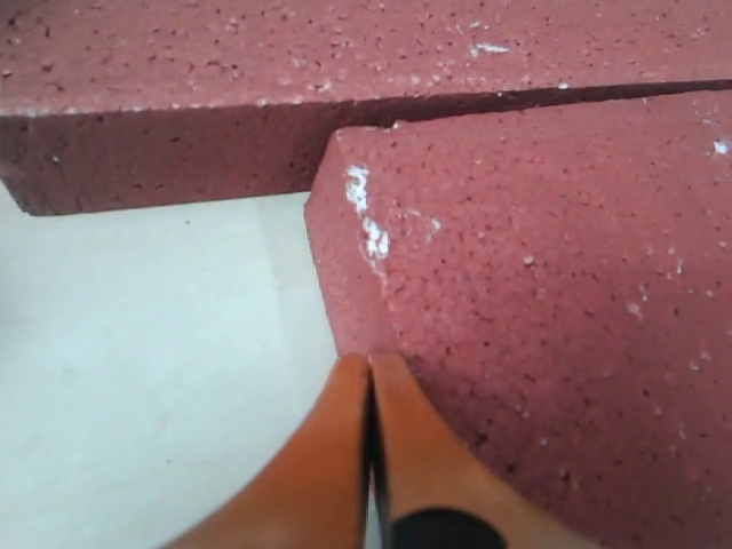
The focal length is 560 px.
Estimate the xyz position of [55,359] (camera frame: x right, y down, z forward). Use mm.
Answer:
(-81, 29, 149)

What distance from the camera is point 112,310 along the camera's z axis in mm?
158

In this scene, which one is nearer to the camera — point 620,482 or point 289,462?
point 289,462

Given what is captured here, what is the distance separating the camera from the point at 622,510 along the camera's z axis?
12.3cm

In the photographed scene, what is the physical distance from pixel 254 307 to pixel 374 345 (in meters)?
0.05

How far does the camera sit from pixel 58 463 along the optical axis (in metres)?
0.14

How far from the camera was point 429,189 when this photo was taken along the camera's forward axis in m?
0.14

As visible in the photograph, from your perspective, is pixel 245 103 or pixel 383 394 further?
pixel 245 103

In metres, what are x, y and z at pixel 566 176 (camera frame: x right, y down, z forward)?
(0.056, -0.020, 0.157)

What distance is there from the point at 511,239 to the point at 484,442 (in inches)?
2.00

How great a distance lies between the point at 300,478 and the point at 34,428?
0.10 meters

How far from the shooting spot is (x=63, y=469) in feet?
0.46

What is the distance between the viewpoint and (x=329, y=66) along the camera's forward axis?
0.15m

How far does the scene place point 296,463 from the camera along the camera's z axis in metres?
0.08

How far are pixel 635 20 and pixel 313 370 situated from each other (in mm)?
160

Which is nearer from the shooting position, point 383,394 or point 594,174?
point 383,394

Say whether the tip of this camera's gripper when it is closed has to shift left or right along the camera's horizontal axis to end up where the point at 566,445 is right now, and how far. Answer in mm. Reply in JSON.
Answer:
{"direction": "right", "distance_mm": 43}

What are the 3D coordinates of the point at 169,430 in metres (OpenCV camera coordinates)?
(-0.051, 0.048, 0.150)

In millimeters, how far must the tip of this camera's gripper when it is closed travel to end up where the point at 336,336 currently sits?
49

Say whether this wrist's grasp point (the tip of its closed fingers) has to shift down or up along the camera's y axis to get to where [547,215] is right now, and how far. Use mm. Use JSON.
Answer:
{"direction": "up", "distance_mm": 41}

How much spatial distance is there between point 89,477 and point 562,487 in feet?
0.37

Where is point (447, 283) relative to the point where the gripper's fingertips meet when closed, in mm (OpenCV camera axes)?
(18, -24, 15)

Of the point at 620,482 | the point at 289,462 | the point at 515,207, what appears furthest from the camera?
the point at 515,207

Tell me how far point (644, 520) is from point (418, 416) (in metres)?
0.07

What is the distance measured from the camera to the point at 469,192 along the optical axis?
0.481ft

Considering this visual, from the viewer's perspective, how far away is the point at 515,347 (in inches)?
5.19

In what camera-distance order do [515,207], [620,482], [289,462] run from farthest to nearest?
[515,207] → [620,482] → [289,462]
